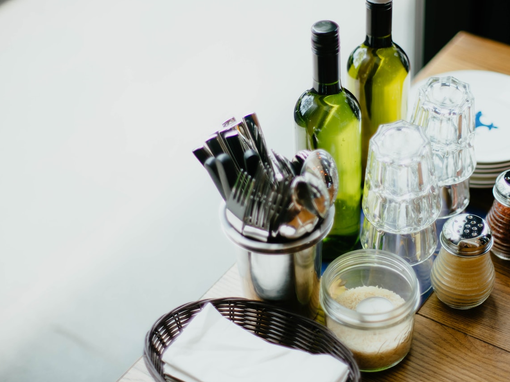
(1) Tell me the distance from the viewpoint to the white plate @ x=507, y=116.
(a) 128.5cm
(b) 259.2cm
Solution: a
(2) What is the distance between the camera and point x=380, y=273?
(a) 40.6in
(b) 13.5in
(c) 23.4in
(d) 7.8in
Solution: a
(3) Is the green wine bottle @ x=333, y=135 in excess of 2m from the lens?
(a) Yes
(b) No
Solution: b
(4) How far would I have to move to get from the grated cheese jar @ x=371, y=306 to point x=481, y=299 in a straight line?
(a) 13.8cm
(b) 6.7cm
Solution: a
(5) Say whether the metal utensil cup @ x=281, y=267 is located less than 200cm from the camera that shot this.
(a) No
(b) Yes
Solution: b
